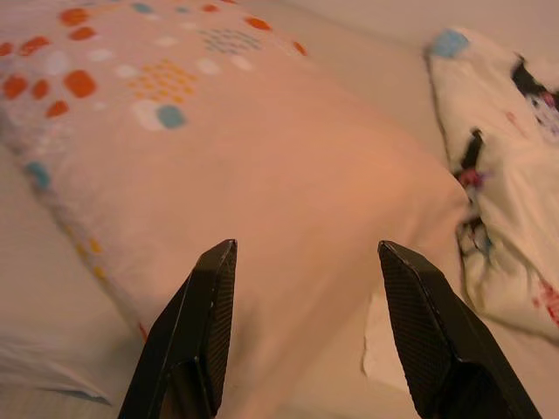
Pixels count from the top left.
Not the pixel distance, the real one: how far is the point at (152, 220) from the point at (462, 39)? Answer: ~32.9 in
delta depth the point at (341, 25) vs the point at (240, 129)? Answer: ~21.4 in
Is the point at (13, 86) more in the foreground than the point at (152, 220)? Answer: no
